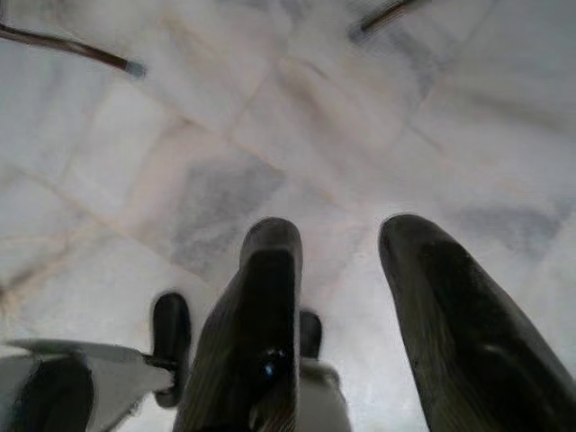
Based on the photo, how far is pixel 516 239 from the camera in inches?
25.13

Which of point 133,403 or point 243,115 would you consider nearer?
point 133,403

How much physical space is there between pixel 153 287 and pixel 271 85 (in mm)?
436

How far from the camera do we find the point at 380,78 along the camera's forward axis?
678mm

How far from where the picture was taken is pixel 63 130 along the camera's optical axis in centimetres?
69.9

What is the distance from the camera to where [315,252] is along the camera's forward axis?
0.652 metres

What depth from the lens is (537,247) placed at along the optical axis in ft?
2.086

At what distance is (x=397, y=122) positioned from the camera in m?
0.668

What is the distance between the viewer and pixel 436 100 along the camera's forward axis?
669 mm

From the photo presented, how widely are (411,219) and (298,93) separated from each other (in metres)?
0.631

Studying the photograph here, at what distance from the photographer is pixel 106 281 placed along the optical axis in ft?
2.178

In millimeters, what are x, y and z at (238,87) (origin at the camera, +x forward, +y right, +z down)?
(692, -97, -243)

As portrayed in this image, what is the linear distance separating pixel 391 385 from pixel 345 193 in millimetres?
342

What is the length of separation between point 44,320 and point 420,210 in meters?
0.713

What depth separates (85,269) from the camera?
2.189 ft

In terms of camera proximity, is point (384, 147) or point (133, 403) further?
point (384, 147)

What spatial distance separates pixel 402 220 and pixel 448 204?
0.606 meters

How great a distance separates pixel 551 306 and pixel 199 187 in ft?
2.152

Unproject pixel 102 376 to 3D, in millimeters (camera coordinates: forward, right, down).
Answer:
(374, -193, 167)

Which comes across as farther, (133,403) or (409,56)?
(409,56)

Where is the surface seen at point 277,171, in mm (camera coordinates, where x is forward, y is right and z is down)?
(671, -21, -80)
